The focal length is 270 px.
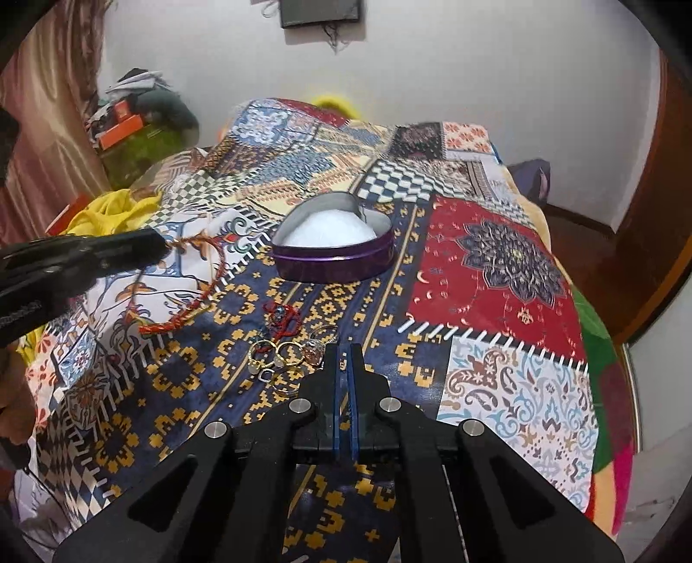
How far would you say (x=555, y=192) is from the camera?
3.916 ft

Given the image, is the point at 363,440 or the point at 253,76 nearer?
the point at 363,440

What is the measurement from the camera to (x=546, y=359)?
5.31 inches

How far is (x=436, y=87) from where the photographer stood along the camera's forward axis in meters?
0.988

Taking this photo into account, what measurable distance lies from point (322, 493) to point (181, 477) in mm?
82

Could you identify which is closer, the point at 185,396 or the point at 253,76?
the point at 185,396

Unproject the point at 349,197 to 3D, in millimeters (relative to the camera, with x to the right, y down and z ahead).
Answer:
(12, -87, 252)

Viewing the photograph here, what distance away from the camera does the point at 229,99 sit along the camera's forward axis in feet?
3.996

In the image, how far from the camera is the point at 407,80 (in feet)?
3.288

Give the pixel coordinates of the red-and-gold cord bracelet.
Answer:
[208,286]

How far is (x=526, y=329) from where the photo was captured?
6.07 inches

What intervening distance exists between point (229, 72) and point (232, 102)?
20.3 cm

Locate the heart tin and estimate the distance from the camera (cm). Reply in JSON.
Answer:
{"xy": [337, 260], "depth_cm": 19.9}

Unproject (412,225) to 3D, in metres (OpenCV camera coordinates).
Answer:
(0.075, -0.061, 0.256)

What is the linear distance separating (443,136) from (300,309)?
2.082 ft

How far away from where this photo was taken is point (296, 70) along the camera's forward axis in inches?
41.66

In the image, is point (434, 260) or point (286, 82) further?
point (286, 82)

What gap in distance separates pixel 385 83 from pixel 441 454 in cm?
146.2

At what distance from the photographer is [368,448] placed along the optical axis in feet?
0.207
